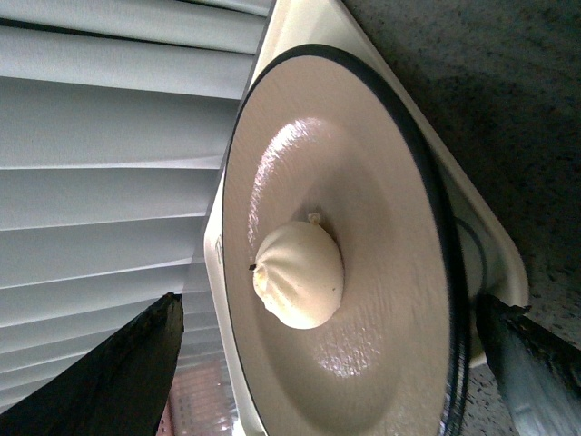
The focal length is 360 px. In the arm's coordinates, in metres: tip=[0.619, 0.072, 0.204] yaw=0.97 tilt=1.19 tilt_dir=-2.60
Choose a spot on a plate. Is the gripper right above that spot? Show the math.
Plate: pixel (328, 143)
Going straight down, the gripper lands at: (489, 278)
Gap right in the picture ~ -0.073 m
Gap up in the picture ~ 0.050 m
Picture right, in the arm's axes = (cos(yaw), sin(yaw)) = (cos(0.97), sin(0.97)) = (0.565, 0.825)
Picture up, in the arm's axes = (-sin(yaw), cos(yaw)) = (-0.825, 0.565)
Move = gap right * picture right + gap up * picture up = -0.073 * (0.565, 0.825) + 0.050 * (-0.825, 0.565) = (-0.082, -0.032) m
Goal = tip + move = (0.619, 0.072) + (-0.082, -0.032) = (0.537, 0.040) m
Distance to move = sqrt((-0.082)**2 + (-0.032)**2) = 0.088 m
Lined up (within 0.02 m)? 0.088 >= 0.02, so no
